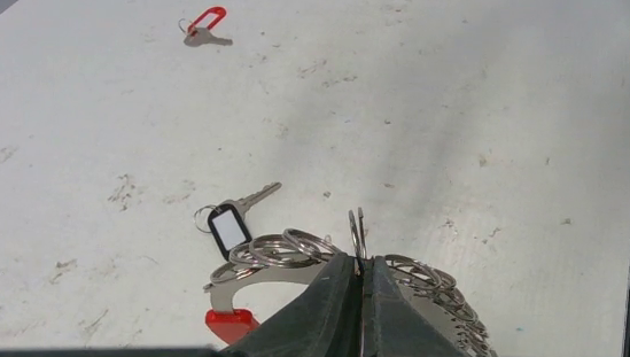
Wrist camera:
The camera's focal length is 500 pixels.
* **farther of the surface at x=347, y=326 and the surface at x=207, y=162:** the surface at x=207, y=162
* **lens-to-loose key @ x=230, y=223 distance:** 34.3cm
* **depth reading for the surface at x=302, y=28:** 48.8cm
